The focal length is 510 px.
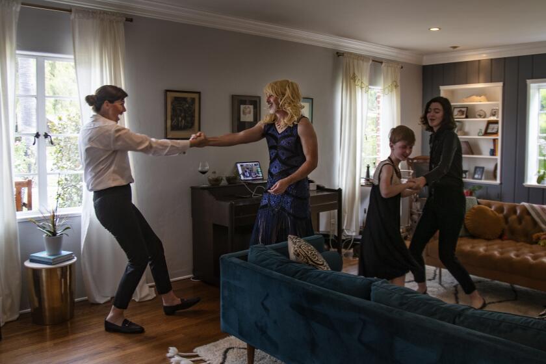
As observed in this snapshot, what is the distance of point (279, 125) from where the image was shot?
10.2ft

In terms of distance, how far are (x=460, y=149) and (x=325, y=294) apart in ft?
6.99

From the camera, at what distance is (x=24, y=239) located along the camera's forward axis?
3.89m

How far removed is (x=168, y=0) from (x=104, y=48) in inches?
28.0

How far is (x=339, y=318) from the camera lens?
6.81 feet

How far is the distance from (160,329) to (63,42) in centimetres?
234

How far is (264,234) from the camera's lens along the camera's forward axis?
122 inches

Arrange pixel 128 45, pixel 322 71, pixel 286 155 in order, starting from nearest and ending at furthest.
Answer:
pixel 286 155
pixel 128 45
pixel 322 71

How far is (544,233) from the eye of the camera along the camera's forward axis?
14.2 feet

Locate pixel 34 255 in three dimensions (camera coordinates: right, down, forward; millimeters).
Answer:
(-1747, 535, 3713)

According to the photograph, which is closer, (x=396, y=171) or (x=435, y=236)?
(x=396, y=171)

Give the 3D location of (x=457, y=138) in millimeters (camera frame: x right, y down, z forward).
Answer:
(1333, -313, 3674)

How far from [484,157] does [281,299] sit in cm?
550

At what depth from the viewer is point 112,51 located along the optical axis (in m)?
4.12

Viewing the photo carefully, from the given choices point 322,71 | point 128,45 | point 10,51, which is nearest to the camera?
point 10,51

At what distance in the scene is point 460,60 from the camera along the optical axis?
714 cm

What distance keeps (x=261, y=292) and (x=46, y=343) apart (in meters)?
1.75

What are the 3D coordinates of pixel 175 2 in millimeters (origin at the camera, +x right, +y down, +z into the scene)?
(-842, -1557, 4398)

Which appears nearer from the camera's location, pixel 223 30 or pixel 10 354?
pixel 10 354

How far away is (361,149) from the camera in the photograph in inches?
252

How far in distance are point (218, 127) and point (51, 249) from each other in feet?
6.54

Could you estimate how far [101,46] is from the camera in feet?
13.3

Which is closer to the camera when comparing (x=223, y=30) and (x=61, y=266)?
(x=61, y=266)
